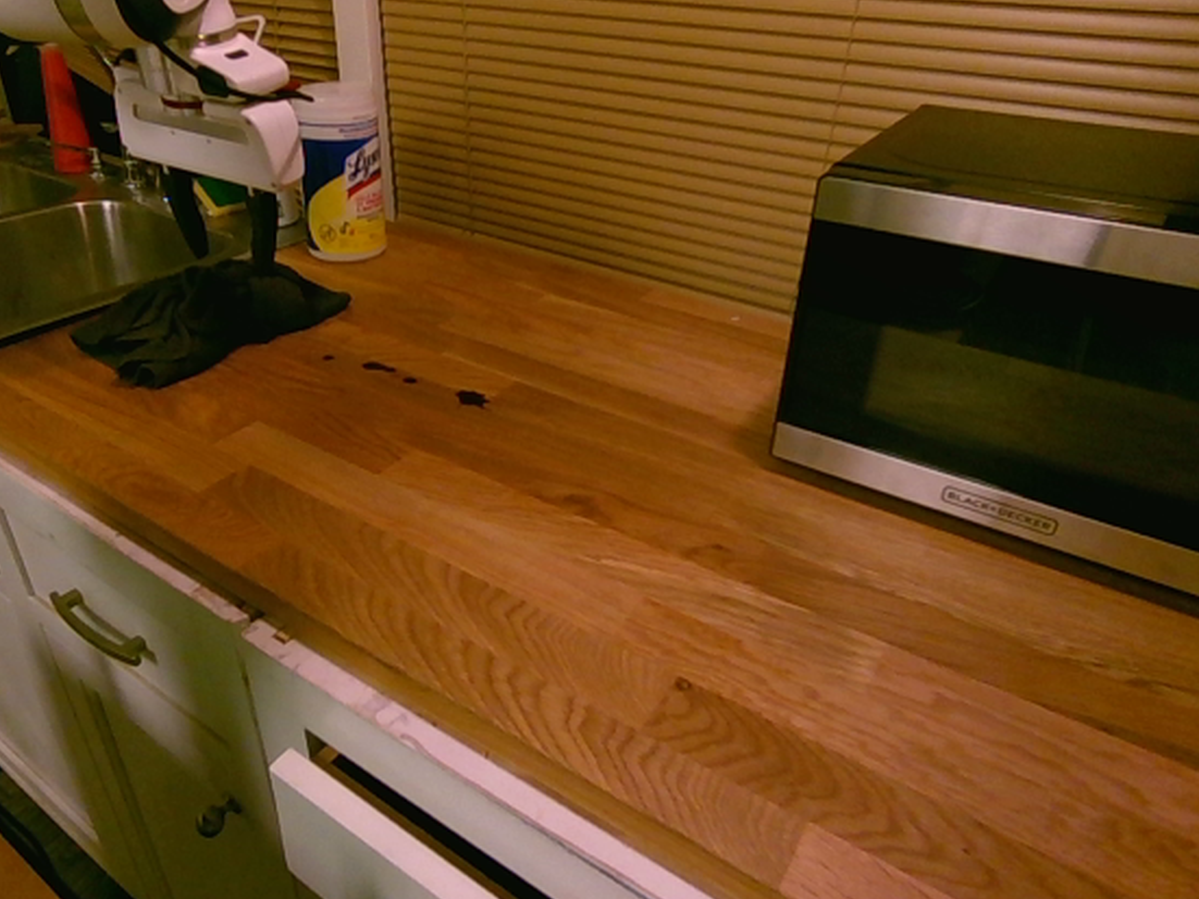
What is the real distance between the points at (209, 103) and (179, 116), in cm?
6.4
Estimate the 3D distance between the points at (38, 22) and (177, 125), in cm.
16.4
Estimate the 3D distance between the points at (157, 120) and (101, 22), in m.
0.18
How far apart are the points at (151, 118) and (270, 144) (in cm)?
14.9
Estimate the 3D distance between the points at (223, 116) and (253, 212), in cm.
8.9
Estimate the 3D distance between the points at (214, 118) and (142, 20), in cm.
13.9
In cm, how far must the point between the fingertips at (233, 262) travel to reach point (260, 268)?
5.0
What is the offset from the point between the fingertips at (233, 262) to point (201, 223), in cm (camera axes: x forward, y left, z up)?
0.0, 3.3, 3.9
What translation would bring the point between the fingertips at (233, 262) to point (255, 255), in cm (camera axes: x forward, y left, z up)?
-3.9, -3.3, -0.1
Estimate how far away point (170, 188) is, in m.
0.83
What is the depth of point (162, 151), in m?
0.80
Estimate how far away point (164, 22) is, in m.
0.62
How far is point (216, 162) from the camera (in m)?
0.77
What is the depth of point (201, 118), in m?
0.76
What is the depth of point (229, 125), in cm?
74.3
